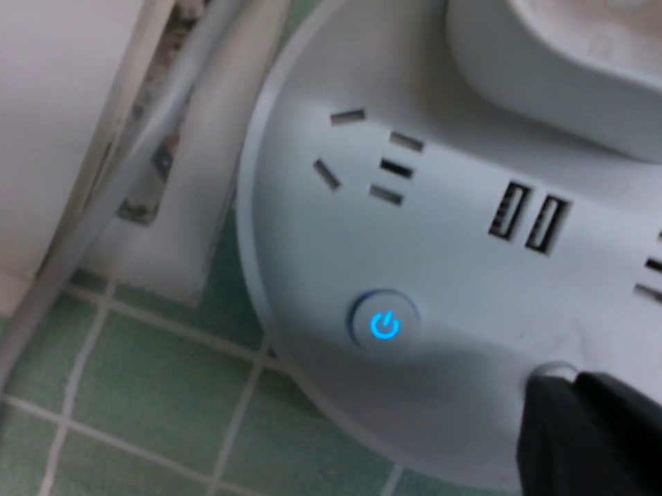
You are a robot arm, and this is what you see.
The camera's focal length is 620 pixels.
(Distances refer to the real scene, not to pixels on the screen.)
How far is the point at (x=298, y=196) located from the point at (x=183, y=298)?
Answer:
52 mm
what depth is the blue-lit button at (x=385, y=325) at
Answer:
143 mm
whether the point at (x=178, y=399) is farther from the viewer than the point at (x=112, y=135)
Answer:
yes
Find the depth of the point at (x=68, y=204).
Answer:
140 mm
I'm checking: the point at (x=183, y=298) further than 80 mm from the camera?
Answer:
yes
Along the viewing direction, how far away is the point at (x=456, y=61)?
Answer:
133 mm
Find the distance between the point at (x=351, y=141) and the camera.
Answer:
140 mm
